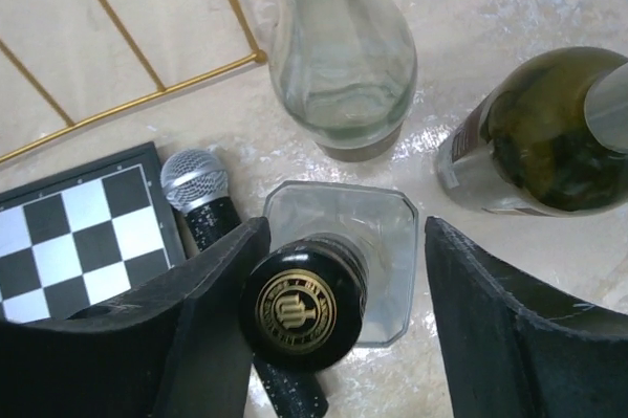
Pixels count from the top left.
What does the black cap at (302,303) measure across? Reply in plain English.
Around 0.027 m, I'd say.
Need the farther of the bottle at (555,151) and the black-and-white chessboard from the camera. Reply in plain English.
The black-and-white chessboard, I'd say.
distance from camera to the black cap at (302,303)? Reply in plain English.
Looks like 0.099 m.
Can you tell how far the gold wine rack is from the camera? Reply in plain English.
Roughly 0.391 m from the viewpoint.
Estimate the camera's range to the black microphone. Reply in plain English.
It's about 0.343 m away.
